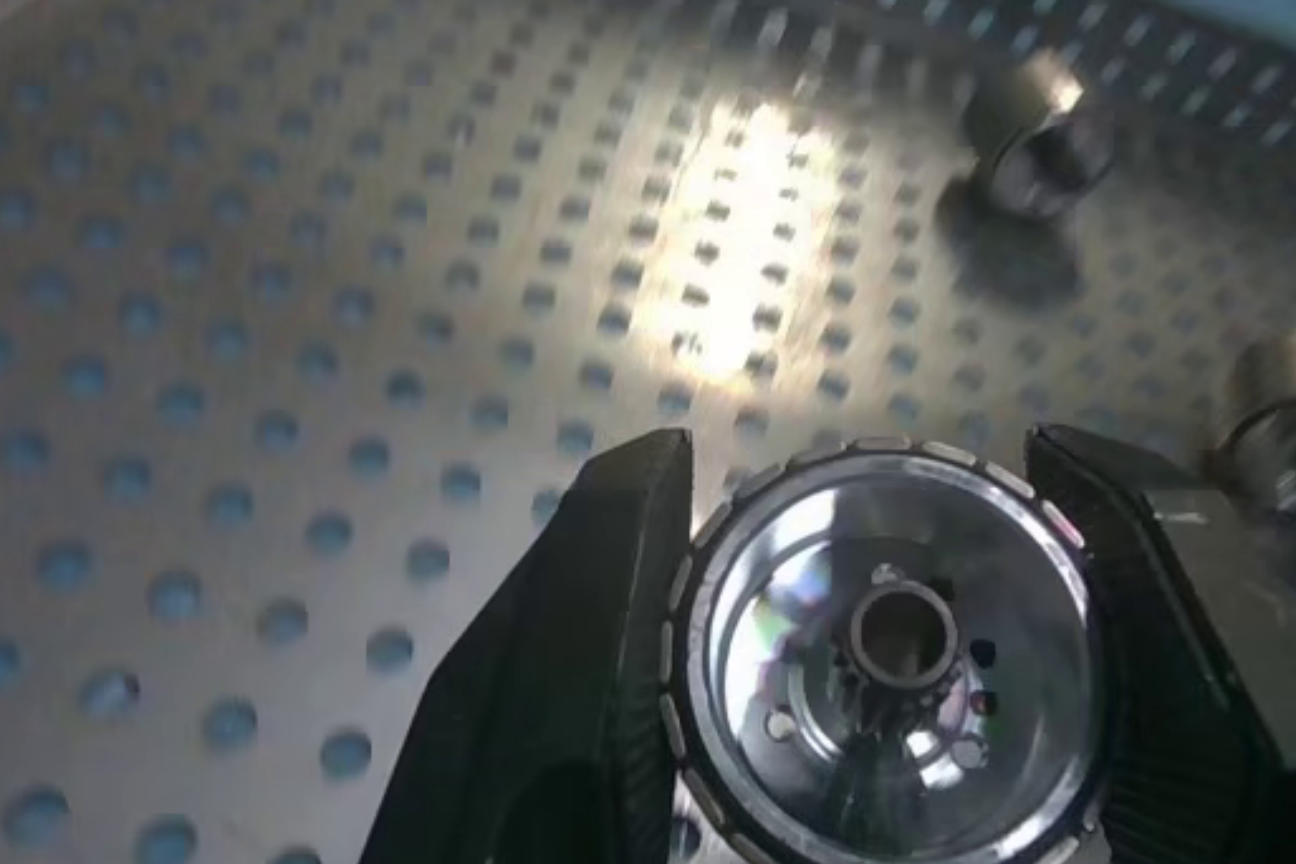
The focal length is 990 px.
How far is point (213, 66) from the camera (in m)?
0.219
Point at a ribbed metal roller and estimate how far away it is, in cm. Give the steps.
Location: (888, 690)
Edges: (665, 679), (1102, 679)
Apparent span = 1102 - 665 = 437 px
Real span ≈ 3.6 cm
Distance = focal length * real span / apparent span = 990 * 3.6 / 437 = 8.2 cm
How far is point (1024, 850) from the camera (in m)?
0.076
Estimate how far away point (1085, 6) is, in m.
0.311
